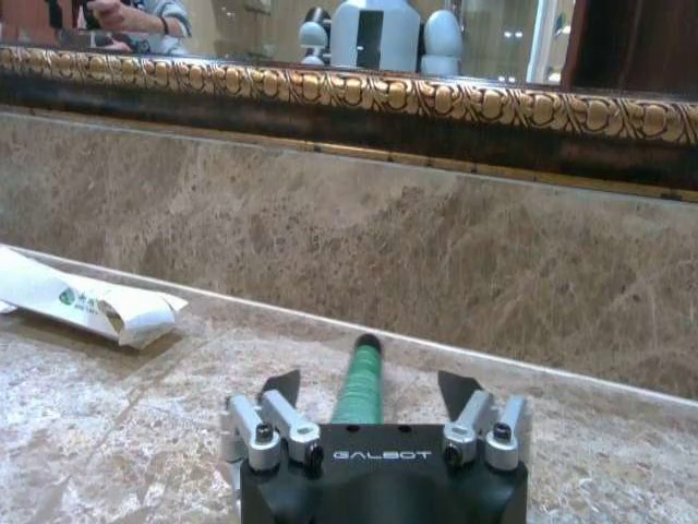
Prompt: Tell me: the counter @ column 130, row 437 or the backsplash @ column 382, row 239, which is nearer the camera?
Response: counter

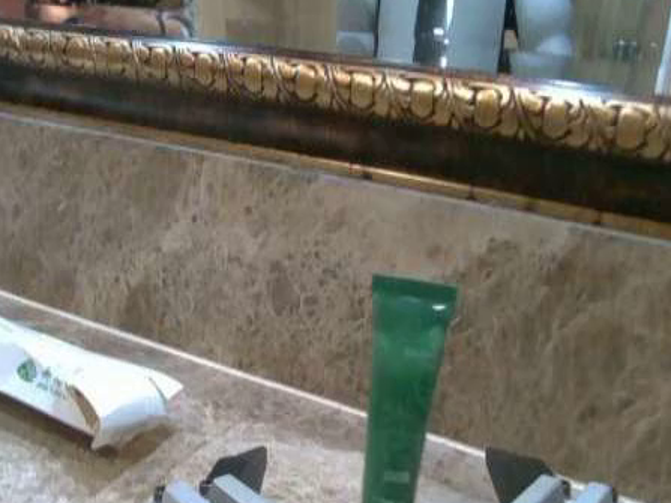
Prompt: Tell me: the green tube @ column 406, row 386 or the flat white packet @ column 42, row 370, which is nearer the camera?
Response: green tube

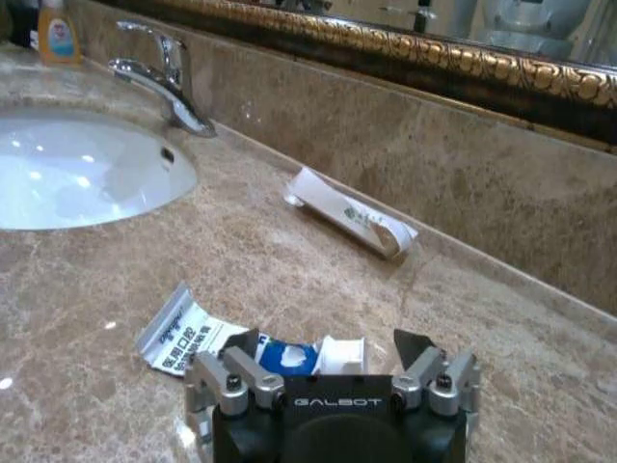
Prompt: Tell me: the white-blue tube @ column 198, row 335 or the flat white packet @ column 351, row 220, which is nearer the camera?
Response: white-blue tube

